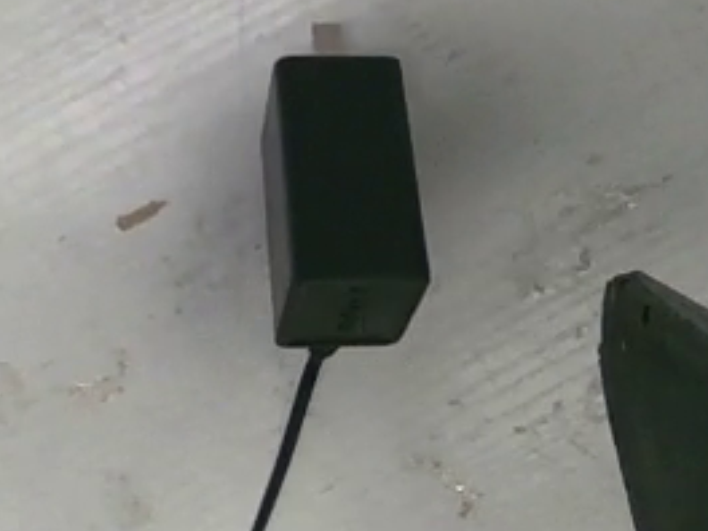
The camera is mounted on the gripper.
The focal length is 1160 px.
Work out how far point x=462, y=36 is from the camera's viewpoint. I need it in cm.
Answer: 25.5 cm.
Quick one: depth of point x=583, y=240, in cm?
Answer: 26.4 cm.
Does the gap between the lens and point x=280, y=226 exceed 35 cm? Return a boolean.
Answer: False
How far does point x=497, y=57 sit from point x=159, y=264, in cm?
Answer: 9.0 cm.
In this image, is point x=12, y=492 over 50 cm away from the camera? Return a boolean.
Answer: False
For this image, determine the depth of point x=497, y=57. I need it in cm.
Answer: 25.6 cm.
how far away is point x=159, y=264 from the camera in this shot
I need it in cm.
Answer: 26.7 cm.
